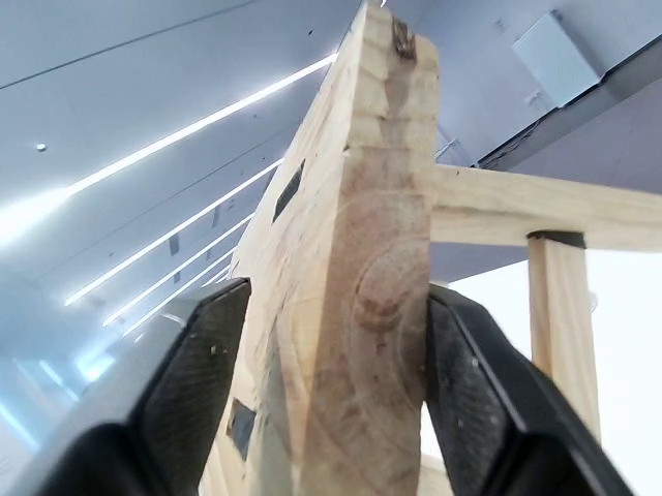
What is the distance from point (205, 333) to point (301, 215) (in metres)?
0.056

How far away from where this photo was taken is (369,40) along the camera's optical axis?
0.097 m

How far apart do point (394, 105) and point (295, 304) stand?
2.63 inches

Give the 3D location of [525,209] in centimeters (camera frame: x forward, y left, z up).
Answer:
(12.8, -8.0, 2.3)

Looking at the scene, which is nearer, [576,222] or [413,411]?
[413,411]

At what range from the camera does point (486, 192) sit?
4.79 inches

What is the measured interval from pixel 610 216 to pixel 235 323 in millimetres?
168

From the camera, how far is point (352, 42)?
104 millimetres

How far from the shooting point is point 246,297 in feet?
0.336

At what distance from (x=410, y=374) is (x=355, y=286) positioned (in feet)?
0.082

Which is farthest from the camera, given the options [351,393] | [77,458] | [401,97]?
[401,97]

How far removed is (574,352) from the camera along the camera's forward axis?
5.18 inches

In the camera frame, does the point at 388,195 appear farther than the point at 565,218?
No

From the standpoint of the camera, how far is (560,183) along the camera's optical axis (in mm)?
134

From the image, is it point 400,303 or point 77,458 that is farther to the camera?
point 400,303

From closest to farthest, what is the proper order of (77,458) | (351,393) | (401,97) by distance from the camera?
(77,458) < (351,393) < (401,97)

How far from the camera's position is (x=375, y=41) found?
9.7cm

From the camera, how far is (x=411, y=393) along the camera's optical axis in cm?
7.5

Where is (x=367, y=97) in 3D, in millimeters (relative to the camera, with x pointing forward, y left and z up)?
(94, -11, 50)

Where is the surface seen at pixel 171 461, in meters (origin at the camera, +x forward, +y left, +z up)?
(0.061, 0.031, -0.038)

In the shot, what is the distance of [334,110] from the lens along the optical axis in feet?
0.358

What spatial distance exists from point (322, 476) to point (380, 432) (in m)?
0.015
